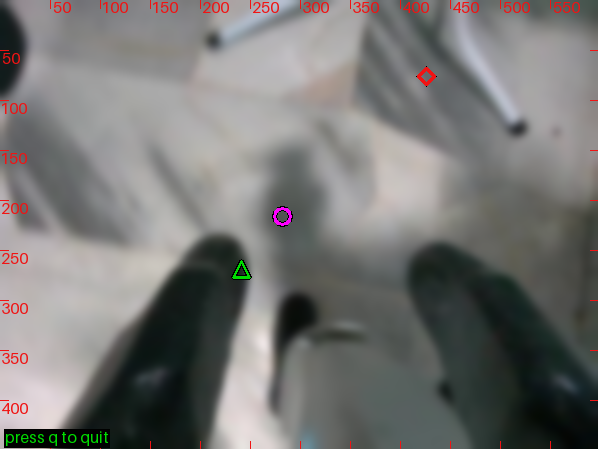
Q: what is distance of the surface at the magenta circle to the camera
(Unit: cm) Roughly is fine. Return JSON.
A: {"estimate_cm": 67}
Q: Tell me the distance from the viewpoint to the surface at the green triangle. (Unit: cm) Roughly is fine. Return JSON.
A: {"estimate_cm": 10}
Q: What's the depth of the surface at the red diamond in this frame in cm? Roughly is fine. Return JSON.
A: {"estimate_cm": 73}
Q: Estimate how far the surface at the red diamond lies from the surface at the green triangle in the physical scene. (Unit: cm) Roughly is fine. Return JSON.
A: {"estimate_cm": 74}
